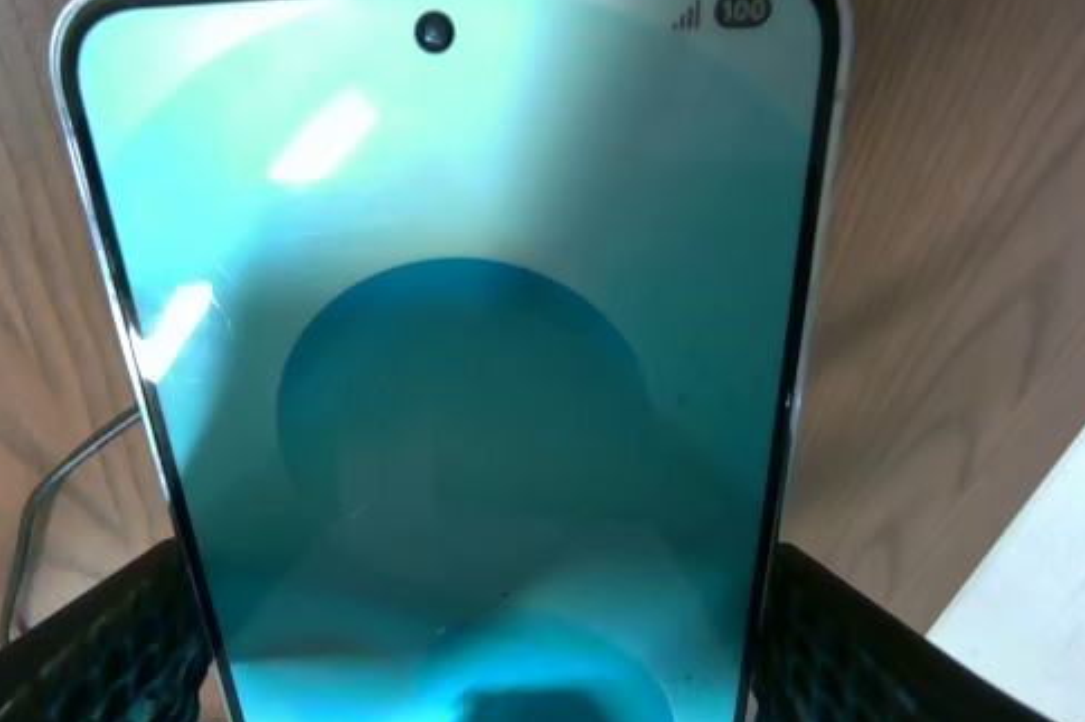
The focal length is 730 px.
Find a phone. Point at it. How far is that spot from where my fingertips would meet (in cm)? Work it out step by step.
Where the fingertips would meet: at (461, 589), depth ≈ 9.5 cm
Phone: at (450, 171), depth ≈ 7.0 cm
Forward = object depth − fingertip depth = 7.0 − 9.5 = -2.5 cm
Right of the fingertips ≈ -0.1 cm
Down from the fingertips ≈ -4.9 cm
Distance = √(forward² + right² + down²) = √((-2.5)² + (-0.1)² + (-4.9)²) = 5.5 cm
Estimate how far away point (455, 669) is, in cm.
9.4
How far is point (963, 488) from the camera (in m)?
0.447
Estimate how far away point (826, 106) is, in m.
0.066
